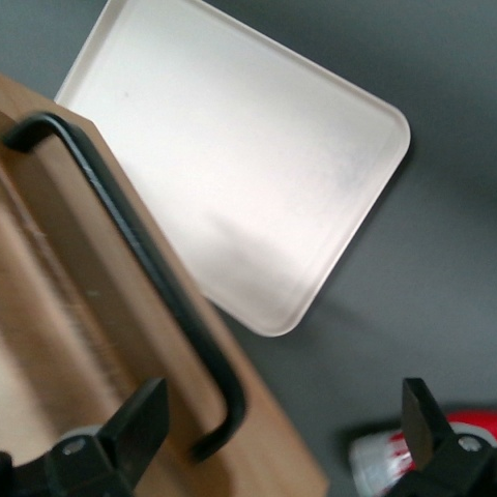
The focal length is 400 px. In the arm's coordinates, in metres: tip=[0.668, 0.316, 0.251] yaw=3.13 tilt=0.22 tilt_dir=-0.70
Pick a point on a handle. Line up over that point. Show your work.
Handle: pixel (233, 398)
Going straight down, the gripper lands at: (342, 302)
Error right in the image ≈ -0.018 m
Error up in the image ≈ -0.004 m
Image right, in the arm's axes = (cos(yaw), sin(yaw)) = (cos(3.13), sin(3.13)) = (-1.000, 0.012)
Image up, in the arm's axes = (-sin(yaw), cos(yaw)) = (-0.012, -1.000)
Move = error right × image right + error up × image up = -0.018 × (-1.000, 0.012) + (-0.004) × (-0.012, -1.000) = (0.018, 0.004) m
New position = tip + move = (0.668, 0.316) + (0.018, 0.004) = (0.686, 0.320) m
Length of the move = √(0.018² + 0.004²) = 0.018 m
Lined up before the move (within 0.02 m)? 0.018 < 0.02, so yes
